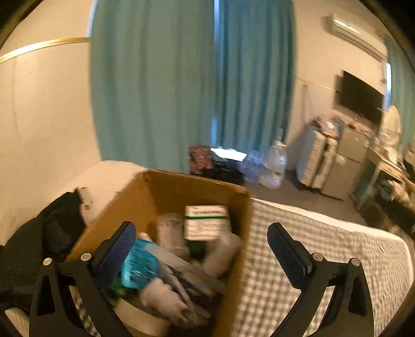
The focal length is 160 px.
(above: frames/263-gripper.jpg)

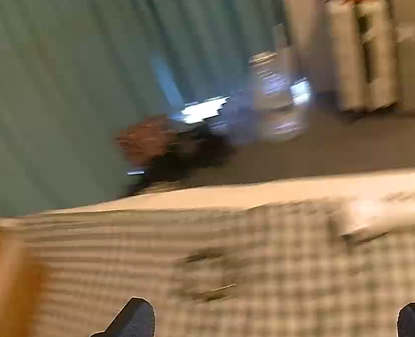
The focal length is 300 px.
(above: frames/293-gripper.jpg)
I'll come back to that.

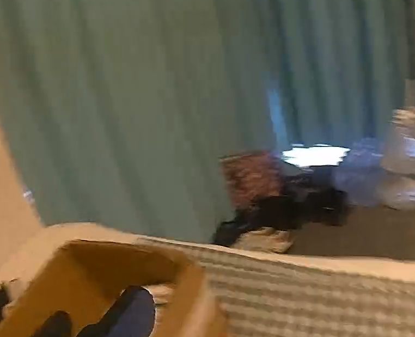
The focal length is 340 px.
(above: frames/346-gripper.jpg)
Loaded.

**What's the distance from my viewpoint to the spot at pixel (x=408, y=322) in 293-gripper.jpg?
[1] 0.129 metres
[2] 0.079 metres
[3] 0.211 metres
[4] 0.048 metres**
[2]

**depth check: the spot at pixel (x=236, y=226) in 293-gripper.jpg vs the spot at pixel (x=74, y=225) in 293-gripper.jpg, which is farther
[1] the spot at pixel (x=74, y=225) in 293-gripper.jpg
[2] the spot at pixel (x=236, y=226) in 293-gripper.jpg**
[1]

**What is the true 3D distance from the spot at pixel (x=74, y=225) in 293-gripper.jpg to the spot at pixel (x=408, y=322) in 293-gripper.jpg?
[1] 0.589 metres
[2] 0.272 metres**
[1]

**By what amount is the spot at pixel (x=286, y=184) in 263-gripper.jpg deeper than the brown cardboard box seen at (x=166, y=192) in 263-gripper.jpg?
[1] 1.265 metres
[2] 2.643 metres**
[1]

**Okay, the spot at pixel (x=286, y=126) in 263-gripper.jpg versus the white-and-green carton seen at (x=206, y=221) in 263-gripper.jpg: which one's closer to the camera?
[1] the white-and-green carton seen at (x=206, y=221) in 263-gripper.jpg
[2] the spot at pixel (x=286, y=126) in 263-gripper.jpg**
[1]

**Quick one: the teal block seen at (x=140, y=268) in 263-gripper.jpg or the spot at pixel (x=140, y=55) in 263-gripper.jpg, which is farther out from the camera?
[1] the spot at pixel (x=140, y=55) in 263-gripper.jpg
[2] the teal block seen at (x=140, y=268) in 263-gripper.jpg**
[1]

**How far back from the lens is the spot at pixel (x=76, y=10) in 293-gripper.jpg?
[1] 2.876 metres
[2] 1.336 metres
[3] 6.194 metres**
[2]

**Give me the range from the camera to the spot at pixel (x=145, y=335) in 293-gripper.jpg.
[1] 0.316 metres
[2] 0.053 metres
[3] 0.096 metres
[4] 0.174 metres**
[3]

